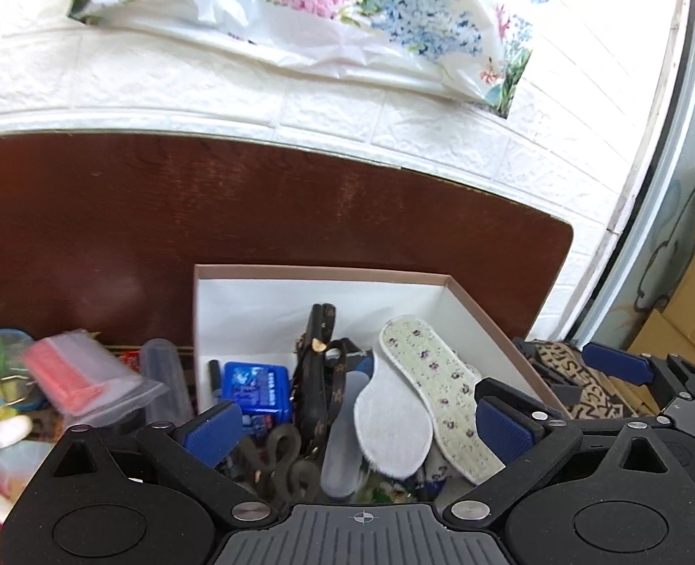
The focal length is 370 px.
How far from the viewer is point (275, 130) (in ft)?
1.09

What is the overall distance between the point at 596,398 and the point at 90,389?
2.292 feet

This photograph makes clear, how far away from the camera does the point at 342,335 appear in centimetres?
44.7

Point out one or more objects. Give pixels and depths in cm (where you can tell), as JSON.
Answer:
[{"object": "leopard-print cloth", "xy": [581, 388]}, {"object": "clear tube", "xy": [160, 368]}, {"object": "blue packet", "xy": [258, 386], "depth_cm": 29.0}, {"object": "floral insole", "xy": [426, 368], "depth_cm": 36.5}, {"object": "white insole", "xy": [390, 429], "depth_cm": 29.0}, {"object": "brown patterned strap", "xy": [315, 363], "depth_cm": 30.3}]

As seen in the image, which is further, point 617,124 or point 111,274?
point 617,124

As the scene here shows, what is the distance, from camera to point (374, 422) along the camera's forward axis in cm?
29.1

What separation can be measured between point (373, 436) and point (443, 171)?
31.6 centimetres

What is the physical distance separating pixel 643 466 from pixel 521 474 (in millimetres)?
41

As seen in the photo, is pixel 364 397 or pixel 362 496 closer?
pixel 362 496

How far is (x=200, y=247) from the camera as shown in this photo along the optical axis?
0.34 meters

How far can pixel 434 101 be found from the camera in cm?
37.8

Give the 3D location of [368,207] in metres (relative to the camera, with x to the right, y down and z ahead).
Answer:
(0.022, -0.077, 0.382)

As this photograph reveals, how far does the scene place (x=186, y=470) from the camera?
0.07 metres

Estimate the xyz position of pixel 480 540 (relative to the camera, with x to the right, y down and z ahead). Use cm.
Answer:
(2.1, 4.1, 4.7)

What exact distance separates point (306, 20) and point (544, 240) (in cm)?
44.4

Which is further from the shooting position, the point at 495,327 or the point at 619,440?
the point at 495,327

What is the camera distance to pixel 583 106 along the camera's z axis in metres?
0.46

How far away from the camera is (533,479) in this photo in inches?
2.51
